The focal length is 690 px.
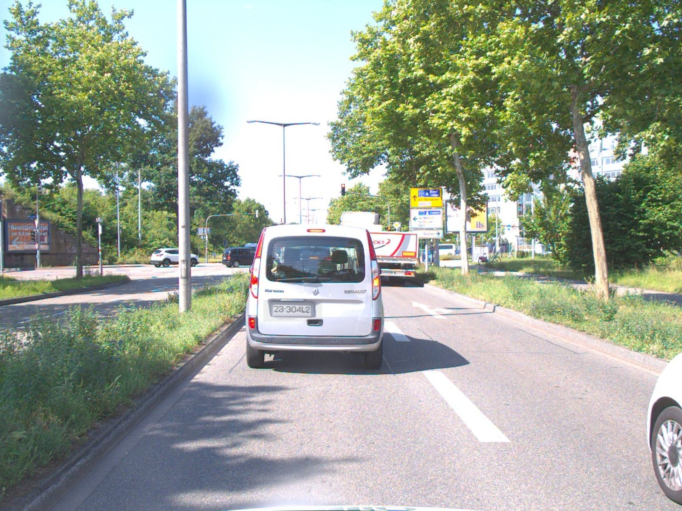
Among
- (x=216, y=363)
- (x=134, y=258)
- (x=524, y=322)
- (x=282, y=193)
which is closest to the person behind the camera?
(x=216, y=363)

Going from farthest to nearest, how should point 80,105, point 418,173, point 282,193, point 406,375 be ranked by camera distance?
point 282,193 → point 418,173 → point 80,105 → point 406,375

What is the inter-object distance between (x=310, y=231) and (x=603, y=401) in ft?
12.2

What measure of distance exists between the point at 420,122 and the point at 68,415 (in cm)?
2774

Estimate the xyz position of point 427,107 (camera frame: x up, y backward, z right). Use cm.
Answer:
(587, -2859, 359)

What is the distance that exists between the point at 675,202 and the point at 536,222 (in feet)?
37.0

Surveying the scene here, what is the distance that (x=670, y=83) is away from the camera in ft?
42.8

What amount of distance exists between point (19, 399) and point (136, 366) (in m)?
1.72

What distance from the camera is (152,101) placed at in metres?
32.7

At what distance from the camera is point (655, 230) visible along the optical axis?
30.9 meters

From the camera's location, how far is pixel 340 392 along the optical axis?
742 cm

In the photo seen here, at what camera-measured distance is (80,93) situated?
2977cm

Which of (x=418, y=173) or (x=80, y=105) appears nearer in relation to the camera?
(x=80, y=105)

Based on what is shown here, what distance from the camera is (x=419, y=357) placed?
32.8ft

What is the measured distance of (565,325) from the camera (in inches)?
517

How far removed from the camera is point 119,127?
2945 cm

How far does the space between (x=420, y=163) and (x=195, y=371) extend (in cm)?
3540

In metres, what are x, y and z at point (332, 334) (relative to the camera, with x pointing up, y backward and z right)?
(-0.87, -8.03, -0.10)

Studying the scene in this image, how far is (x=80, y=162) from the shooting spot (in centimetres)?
3300

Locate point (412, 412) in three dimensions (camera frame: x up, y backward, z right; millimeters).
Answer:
(-1432, -6594, 679)

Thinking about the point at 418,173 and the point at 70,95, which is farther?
the point at 418,173

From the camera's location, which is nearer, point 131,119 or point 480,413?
point 480,413

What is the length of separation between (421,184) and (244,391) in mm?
38336
